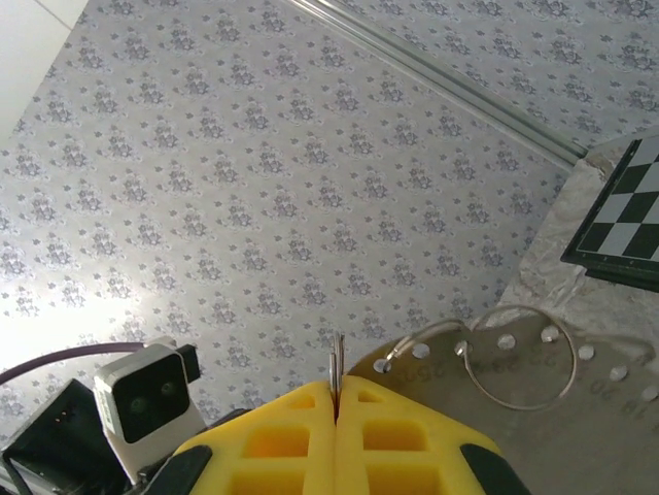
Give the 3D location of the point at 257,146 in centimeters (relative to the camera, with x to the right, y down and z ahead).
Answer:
(-13.8, -19.1, 76.0)

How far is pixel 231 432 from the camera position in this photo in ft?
0.224

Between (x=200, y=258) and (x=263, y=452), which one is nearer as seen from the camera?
(x=263, y=452)

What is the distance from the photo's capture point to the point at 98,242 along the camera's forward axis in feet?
2.468

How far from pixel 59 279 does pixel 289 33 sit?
638mm

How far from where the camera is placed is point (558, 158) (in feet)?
2.514

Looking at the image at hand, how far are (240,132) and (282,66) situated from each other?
149mm

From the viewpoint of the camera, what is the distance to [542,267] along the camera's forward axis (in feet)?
2.101

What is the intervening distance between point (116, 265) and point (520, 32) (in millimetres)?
777

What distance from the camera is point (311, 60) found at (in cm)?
76.2

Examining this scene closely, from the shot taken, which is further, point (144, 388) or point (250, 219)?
point (250, 219)

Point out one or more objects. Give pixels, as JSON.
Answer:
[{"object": "keyring", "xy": [467, 366]}]

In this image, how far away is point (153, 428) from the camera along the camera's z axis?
0.737 feet

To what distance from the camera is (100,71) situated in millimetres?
753

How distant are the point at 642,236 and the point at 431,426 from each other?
0.465 meters

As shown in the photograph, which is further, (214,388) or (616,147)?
(214,388)

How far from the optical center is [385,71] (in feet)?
2.509

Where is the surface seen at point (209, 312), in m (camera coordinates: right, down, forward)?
(-0.229, 0.123, 0.758)
